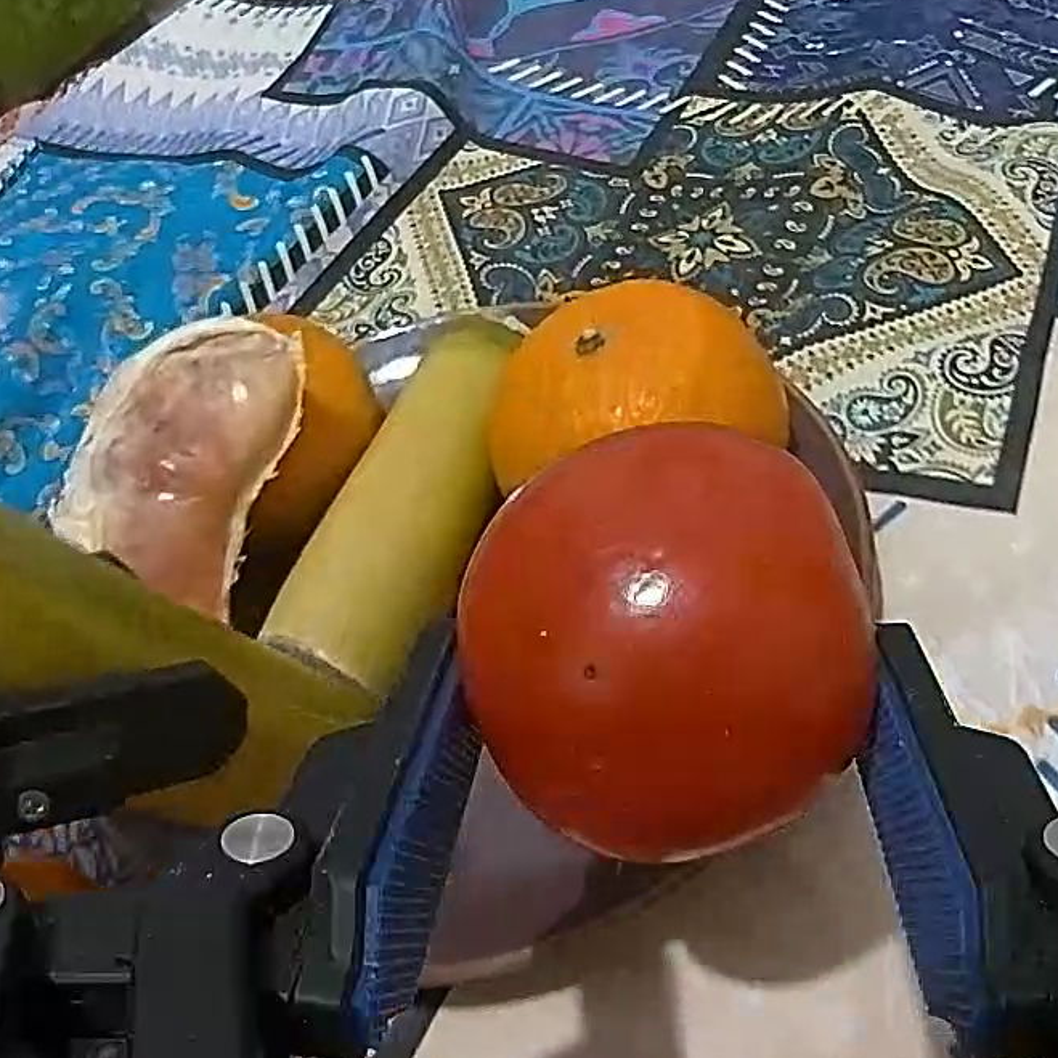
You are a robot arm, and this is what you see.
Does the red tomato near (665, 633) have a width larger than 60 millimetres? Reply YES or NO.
NO
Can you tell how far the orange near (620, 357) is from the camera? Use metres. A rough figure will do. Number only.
0.21
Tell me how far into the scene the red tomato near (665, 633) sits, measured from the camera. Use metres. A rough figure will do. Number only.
0.09
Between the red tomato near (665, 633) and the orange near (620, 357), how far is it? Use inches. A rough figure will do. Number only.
5
